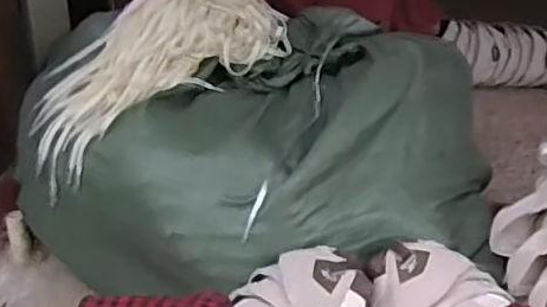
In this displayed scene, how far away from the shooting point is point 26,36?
3.989 feet

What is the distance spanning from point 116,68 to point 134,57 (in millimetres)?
29

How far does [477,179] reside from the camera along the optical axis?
99.2 centimetres

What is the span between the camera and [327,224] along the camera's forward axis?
33.57 inches

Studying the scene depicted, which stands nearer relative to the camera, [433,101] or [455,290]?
[455,290]

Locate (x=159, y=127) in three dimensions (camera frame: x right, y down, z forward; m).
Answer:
(-0.137, -0.031, 0.850)

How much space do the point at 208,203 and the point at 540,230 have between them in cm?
39.3

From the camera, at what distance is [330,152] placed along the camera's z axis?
86.1 centimetres

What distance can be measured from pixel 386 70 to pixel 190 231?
34.4 centimetres

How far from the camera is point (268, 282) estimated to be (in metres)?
0.798

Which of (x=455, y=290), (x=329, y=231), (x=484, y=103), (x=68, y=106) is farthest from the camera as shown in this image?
(x=484, y=103)

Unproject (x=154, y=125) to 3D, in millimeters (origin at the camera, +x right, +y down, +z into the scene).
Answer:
(-144, -35, 856)

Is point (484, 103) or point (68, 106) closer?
point (68, 106)

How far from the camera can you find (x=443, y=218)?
90.1 cm

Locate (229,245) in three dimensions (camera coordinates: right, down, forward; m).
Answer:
(-0.052, 0.109, 0.834)

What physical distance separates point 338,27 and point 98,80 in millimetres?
371

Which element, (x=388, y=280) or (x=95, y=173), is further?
(x=95, y=173)

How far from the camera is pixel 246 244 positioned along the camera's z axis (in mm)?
833

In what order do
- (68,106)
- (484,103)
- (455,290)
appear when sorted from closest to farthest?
(455,290), (68,106), (484,103)

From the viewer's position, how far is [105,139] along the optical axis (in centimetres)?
88.3

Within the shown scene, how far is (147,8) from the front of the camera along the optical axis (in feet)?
3.291

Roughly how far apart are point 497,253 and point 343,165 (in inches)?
8.60

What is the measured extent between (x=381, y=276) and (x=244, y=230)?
0.552 feet
